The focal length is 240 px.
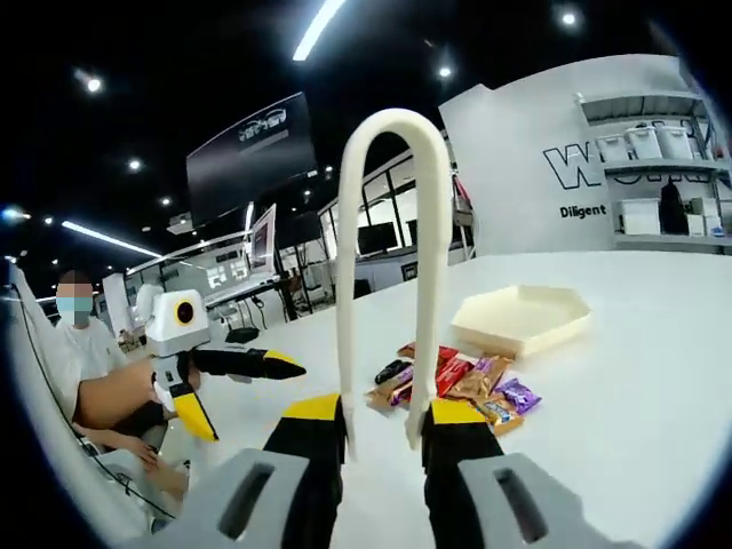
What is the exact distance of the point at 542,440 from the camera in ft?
0.393

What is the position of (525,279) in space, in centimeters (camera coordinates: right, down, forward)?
(37.5, -2.3, 54.1)

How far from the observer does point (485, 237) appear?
260.1cm

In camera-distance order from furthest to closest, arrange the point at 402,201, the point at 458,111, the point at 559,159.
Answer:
1. the point at 402,201
2. the point at 458,111
3. the point at 559,159

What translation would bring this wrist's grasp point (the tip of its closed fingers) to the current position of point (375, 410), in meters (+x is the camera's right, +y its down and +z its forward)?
(-0.015, 0.065, 0.090)

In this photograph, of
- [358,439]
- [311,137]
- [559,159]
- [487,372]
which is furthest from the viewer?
[559,159]

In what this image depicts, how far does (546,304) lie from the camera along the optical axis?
33.2cm

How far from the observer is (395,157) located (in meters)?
3.943

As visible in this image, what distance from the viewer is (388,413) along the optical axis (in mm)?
209

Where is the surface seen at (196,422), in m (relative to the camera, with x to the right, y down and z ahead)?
(-0.124, 0.090, 0.107)

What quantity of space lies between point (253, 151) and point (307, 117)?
0.225 metres

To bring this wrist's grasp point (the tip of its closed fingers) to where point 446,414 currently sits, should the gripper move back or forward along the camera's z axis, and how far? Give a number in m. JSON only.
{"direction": "back", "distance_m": 0.039}

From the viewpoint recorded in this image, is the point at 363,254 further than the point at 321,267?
No

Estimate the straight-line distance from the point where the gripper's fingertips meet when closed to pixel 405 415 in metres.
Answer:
0.096

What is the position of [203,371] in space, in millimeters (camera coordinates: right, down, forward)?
(-197, 92, 203)

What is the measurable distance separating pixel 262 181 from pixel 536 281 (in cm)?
87.8

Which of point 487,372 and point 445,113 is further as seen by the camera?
point 445,113

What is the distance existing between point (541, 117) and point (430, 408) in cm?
291.5

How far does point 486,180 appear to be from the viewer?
236.1 cm

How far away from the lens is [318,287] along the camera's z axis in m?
4.478

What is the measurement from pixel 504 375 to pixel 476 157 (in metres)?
2.852

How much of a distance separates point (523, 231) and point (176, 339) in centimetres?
282.8

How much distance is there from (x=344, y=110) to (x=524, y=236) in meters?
2.697

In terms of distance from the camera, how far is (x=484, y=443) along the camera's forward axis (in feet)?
0.217

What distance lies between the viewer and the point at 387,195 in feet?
14.468

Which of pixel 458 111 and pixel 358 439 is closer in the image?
pixel 358 439

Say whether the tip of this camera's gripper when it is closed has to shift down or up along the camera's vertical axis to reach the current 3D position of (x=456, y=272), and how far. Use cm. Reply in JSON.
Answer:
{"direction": "up", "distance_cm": 11.2}
